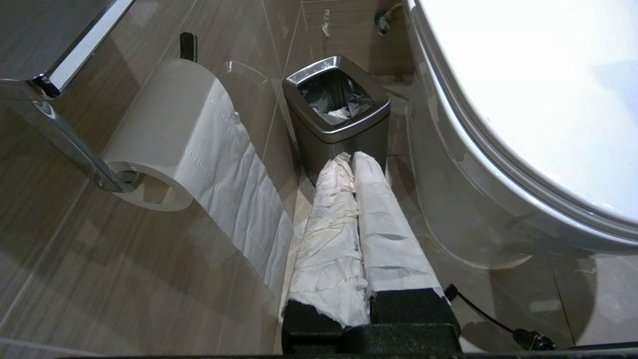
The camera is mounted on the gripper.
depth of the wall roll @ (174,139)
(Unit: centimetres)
22.0 centimetres
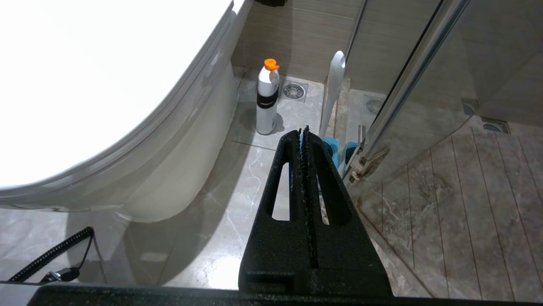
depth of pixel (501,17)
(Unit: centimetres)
29.1 centimetres
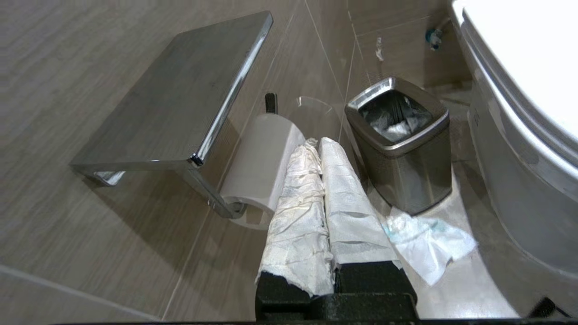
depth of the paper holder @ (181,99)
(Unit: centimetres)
20.4 centimetres
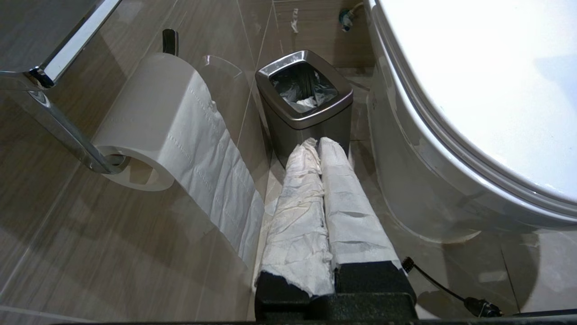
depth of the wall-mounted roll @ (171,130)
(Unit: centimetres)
22.7 centimetres
